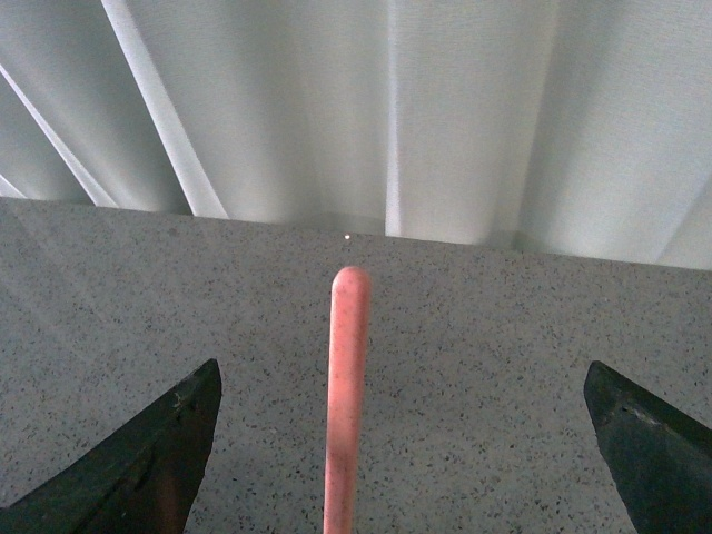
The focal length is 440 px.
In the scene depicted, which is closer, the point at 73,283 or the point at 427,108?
the point at 427,108

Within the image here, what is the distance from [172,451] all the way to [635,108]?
0.318 meters

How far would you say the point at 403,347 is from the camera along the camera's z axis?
32.2cm

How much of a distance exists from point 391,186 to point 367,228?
0.087 meters

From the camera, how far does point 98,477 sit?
0.210 ft

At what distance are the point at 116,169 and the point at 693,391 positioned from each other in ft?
1.666

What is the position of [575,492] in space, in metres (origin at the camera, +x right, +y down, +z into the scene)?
(0.123, 0.124, 0.246)

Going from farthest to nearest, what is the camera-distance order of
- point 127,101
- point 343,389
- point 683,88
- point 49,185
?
point 49,185, point 127,101, point 683,88, point 343,389

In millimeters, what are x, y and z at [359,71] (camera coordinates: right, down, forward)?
(3, -153, 336)

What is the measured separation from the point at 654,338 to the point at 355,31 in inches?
11.91

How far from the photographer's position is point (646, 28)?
0.247m

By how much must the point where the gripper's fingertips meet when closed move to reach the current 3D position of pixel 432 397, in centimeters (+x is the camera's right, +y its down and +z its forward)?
(4.3, 6.1, 19.4)

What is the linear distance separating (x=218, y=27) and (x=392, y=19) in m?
0.122

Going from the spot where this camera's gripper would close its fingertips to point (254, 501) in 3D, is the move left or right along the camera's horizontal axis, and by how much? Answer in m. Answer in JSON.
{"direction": "left", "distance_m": 0.068}

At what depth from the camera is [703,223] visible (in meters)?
0.315

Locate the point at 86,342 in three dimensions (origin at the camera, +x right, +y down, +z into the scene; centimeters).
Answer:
(-21.9, 5.7, 35.7)

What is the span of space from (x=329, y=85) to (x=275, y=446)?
273 millimetres

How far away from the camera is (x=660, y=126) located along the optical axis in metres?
0.275

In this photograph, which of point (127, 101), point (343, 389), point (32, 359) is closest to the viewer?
point (343, 389)

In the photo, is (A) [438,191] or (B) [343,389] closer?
(B) [343,389]

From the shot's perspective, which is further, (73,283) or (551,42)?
(73,283)

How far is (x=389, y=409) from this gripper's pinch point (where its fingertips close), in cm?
20.3

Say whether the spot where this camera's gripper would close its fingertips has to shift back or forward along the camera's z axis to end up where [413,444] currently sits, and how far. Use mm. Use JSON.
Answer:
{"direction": "forward", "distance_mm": 174}

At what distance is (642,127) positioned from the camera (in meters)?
0.281

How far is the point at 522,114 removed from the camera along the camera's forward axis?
0.307 m

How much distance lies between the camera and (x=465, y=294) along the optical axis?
1.146ft

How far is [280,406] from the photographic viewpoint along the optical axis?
30.0 centimetres
